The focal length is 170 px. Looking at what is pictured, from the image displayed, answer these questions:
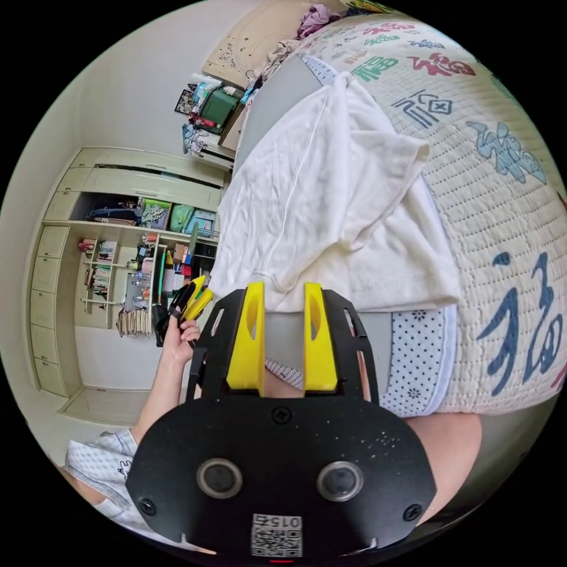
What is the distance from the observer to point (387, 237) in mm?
117

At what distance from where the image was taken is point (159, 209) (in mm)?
1518

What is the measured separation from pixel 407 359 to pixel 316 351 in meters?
0.088

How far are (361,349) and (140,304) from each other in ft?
7.165

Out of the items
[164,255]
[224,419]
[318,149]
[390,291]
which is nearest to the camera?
[224,419]

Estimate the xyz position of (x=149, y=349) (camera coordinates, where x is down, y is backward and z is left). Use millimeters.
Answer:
(751, -1616, 1726)

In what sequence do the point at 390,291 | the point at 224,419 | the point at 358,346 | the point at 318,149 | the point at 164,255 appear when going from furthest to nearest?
1. the point at 164,255
2. the point at 318,149
3. the point at 390,291
4. the point at 358,346
5. the point at 224,419

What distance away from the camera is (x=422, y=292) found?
0.095 metres

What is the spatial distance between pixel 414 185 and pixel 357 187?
54 millimetres

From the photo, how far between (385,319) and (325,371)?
8.4 centimetres

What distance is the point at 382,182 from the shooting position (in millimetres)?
116

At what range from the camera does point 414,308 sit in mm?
100

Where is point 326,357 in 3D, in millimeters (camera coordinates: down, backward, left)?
(30, -69, -18)

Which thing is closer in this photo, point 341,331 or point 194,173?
point 341,331

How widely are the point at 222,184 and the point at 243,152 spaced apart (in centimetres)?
200.0

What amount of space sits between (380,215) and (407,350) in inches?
4.30

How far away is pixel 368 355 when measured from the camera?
69 mm

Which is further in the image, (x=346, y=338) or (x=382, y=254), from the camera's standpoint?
(x=382, y=254)

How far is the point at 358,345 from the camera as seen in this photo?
0.073 meters

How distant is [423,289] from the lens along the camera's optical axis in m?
0.094

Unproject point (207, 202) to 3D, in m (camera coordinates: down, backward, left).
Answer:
(-1.145, -1.894, 1.045)

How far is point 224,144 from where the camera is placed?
1160 millimetres
